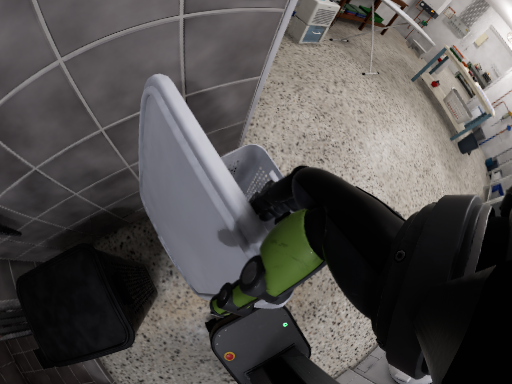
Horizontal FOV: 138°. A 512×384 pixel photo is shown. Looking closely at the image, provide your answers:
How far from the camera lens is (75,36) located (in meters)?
0.16

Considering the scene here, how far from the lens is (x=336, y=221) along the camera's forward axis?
76 millimetres

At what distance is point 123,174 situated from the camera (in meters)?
0.58

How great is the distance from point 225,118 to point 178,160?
0.43m

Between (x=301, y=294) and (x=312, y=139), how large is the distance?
3.402 feet

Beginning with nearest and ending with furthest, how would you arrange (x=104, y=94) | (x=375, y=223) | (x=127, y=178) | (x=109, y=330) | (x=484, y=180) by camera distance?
1. (x=375, y=223)
2. (x=104, y=94)
3. (x=109, y=330)
4. (x=127, y=178)
5. (x=484, y=180)

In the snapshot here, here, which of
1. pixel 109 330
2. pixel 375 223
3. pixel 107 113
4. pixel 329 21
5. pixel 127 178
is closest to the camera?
pixel 375 223

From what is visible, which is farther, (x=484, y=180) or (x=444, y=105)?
(x=484, y=180)

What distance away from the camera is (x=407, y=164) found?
166.7 centimetres

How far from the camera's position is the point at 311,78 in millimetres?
1674

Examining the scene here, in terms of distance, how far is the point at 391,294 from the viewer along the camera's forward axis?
0.148 feet

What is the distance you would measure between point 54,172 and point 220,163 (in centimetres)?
50.1

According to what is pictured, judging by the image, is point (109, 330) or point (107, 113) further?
point (109, 330)

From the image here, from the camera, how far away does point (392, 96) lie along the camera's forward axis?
6.499 feet

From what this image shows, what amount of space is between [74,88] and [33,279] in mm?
603

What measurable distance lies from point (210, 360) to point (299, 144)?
57.50 inches

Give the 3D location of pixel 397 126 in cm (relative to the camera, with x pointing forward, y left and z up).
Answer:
(180.6, -148.4, 68.7)

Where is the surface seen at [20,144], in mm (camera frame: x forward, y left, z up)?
(221, 465, 94)

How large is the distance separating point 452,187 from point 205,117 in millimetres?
2902

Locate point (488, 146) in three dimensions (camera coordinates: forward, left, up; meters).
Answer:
(2.575, -5.199, 1.017)

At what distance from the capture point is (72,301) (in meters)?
0.38

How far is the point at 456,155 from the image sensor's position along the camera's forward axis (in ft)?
6.97

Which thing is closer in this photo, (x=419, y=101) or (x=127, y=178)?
(x=127, y=178)
